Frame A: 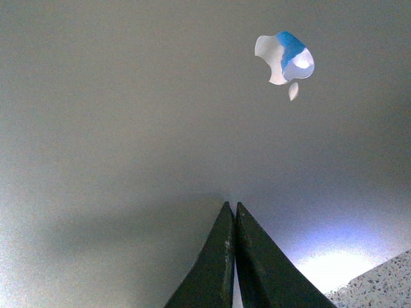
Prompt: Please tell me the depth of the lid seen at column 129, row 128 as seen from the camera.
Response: about 10cm

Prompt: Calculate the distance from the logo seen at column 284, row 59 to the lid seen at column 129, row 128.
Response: about 7cm

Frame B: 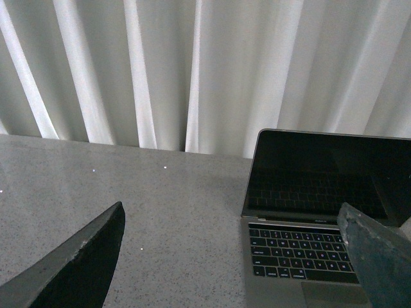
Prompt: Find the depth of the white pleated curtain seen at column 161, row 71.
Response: about 57cm

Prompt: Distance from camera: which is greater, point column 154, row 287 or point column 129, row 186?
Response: point column 129, row 186

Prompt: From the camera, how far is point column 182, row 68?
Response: about 60cm

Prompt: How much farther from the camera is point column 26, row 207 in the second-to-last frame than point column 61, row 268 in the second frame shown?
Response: 2cm

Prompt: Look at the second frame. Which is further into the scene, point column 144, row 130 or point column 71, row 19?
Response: point column 144, row 130

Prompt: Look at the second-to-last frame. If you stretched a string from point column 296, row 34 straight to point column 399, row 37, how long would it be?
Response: about 6cm

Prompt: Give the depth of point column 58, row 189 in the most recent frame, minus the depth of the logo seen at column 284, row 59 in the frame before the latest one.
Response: 42cm

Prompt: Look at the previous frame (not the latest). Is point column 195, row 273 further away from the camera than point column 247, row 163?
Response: no

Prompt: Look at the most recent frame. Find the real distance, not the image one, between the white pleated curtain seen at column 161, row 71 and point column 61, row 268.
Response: about 55cm

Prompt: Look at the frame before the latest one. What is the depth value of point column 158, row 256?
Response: about 10cm

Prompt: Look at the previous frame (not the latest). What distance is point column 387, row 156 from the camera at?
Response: about 12cm

